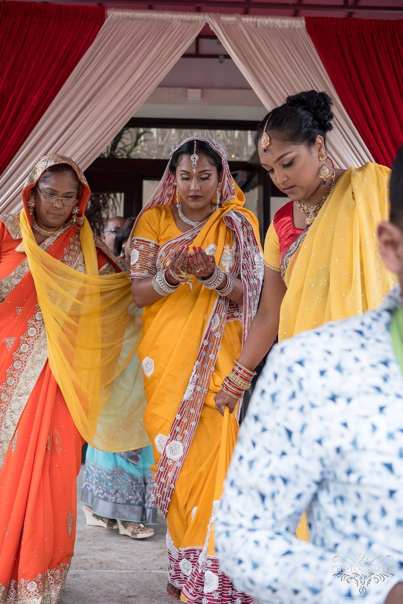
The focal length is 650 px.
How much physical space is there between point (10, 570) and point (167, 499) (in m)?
0.72

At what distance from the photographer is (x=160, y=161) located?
19.1 feet

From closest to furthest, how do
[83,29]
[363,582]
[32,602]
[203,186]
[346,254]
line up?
[363,582] < [346,254] < [32,602] < [203,186] < [83,29]

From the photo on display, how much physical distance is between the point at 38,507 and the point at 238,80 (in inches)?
157

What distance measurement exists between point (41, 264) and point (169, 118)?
3.10 meters

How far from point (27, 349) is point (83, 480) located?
174 cm

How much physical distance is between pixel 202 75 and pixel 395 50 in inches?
78.6

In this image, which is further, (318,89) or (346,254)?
(318,89)

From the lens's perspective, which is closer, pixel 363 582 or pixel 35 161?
pixel 363 582

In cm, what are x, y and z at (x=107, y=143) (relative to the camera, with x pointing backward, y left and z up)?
(-377, 55, 92)

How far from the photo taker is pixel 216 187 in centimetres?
323

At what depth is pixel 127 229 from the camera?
177 inches

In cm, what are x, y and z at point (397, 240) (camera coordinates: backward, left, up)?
(-96, -29, 9)

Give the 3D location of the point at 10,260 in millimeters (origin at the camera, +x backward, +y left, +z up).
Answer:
(-3066, 903, 198)

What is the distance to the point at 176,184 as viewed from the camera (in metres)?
3.27

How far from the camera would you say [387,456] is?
90 cm

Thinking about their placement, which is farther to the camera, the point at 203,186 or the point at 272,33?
the point at 272,33

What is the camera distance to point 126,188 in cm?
590

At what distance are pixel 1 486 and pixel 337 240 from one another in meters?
1.76

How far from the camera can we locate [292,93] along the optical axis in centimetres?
373

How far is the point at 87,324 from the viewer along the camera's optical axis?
3.20m

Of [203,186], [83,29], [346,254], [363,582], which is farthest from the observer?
[83,29]

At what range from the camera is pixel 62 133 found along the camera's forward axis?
12.1 ft
